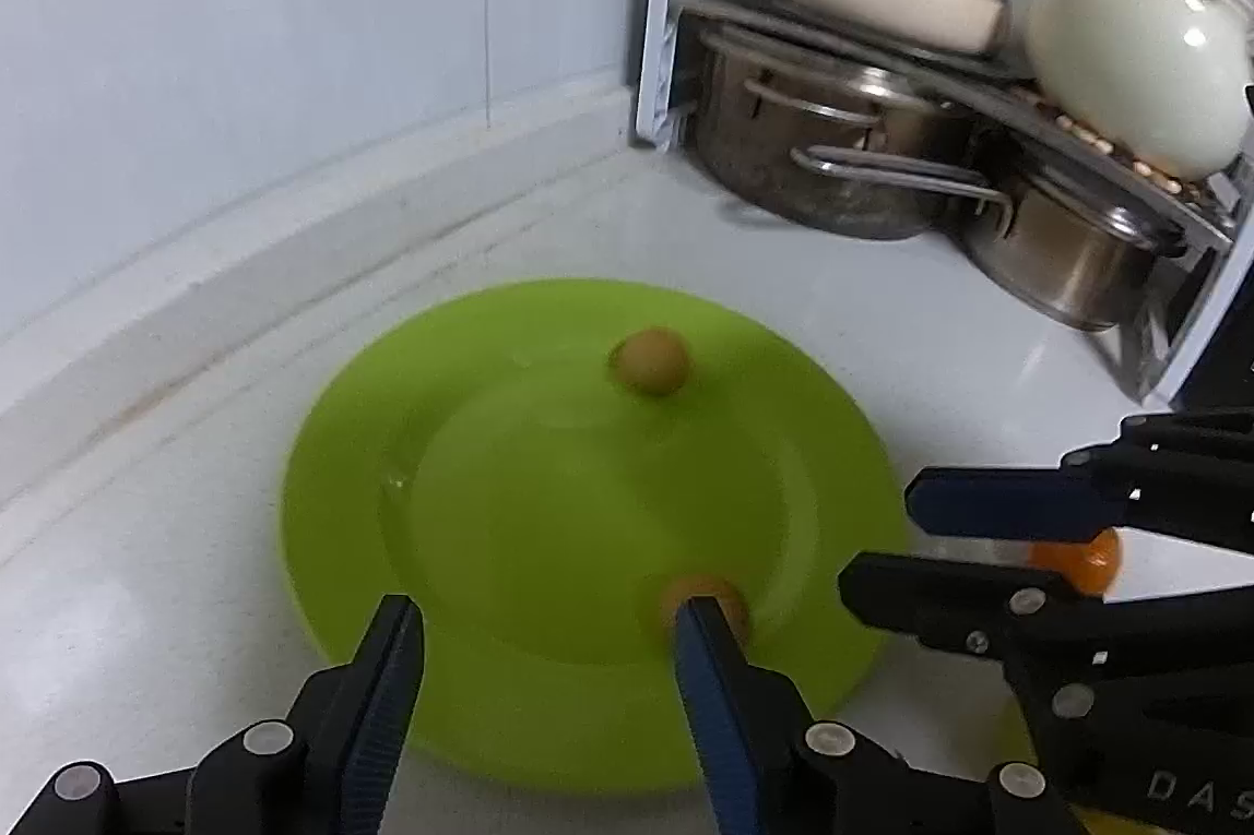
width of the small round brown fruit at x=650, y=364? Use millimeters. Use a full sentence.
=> The real width of the small round brown fruit at x=650, y=364 is roughly 31 millimeters.
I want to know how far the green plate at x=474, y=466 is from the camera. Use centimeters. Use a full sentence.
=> The range from the camera to the green plate at x=474, y=466 is 24.8 centimeters.
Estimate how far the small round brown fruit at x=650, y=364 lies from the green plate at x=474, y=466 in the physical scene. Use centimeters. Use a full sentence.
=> A string stretched from the green plate at x=474, y=466 to the small round brown fruit at x=650, y=364 would measure 8.3 centimeters.
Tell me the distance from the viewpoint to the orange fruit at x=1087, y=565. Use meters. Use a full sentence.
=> The orange fruit at x=1087, y=565 sits 0.190 meters from the camera.
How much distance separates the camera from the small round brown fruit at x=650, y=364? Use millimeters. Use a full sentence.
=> The estimated depth of the small round brown fruit at x=650, y=364 from the camera is 270 millimeters.
